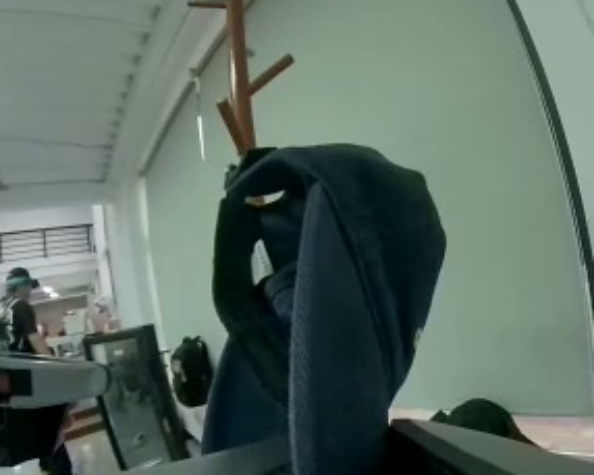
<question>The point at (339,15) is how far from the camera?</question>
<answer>About 100.4 centimeters.</answer>
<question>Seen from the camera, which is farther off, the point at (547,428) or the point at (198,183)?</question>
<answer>The point at (198,183).</answer>
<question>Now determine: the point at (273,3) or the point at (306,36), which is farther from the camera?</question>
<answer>The point at (273,3).</answer>
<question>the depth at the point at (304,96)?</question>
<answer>About 116.3 centimeters.</answer>
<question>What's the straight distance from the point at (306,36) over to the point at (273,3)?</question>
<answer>About 41.0 centimeters.</answer>
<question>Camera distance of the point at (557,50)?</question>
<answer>About 32.0 centimeters.</answer>
